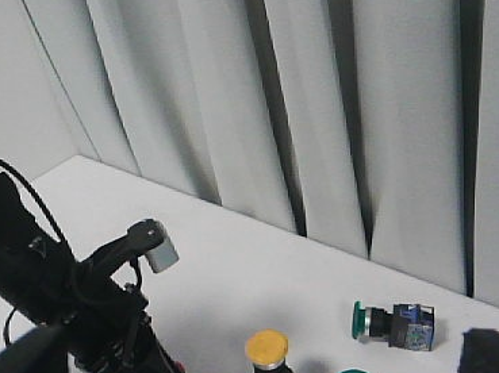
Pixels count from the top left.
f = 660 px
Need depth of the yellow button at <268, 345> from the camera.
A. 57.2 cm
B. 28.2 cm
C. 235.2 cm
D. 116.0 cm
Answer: A.
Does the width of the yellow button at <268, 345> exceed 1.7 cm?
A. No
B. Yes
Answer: B.
